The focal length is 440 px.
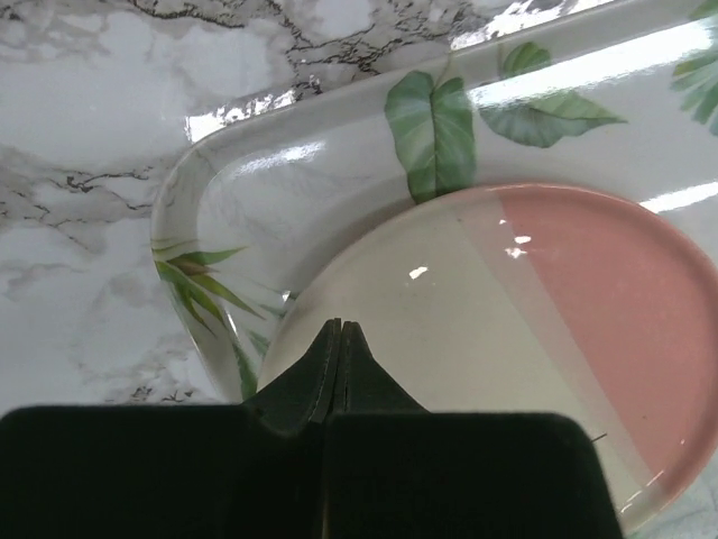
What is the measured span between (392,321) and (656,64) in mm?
137

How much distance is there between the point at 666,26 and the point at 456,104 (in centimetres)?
7.9

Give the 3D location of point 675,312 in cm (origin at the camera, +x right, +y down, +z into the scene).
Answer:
(13.3, 1.6, 18.4)

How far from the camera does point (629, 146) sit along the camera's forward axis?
168 mm

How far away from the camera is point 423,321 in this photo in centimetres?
18.0

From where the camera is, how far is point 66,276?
0.173 m

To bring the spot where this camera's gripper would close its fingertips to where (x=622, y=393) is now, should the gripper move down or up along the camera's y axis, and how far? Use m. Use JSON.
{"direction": "down", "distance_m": 0.035}

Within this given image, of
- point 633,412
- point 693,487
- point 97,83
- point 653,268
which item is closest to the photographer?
point 97,83

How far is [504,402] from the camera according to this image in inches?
7.77

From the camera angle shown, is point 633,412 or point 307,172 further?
point 633,412

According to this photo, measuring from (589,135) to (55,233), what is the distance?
20.8 cm

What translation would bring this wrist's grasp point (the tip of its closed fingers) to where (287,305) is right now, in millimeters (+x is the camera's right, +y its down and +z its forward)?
(-25, -6, 34)

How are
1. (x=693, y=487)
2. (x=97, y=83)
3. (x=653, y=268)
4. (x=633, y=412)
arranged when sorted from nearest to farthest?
1. (x=97, y=83)
2. (x=653, y=268)
3. (x=633, y=412)
4. (x=693, y=487)

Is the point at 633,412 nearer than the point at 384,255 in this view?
No

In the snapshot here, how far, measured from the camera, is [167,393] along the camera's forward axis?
197mm

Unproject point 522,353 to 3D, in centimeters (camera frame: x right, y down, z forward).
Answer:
(6.9, 3.4, 18.9)

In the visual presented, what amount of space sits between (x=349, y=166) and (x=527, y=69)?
0.073 m

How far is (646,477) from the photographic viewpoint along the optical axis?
21.5 centimetres

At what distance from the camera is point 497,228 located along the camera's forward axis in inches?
6.57

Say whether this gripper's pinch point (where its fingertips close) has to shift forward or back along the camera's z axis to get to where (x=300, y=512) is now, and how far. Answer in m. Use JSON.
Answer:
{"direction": "back", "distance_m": 0.089}

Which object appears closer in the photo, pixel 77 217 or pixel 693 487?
pixel 77 217

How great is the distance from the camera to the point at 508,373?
0.192 metres

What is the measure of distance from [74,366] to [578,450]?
211 millimetres

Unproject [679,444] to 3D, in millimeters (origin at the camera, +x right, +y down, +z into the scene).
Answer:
(152, 81, 208)

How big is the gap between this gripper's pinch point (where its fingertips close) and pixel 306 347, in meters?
0.036

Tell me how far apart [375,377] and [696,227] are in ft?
0.548

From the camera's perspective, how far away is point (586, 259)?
0.569 ft
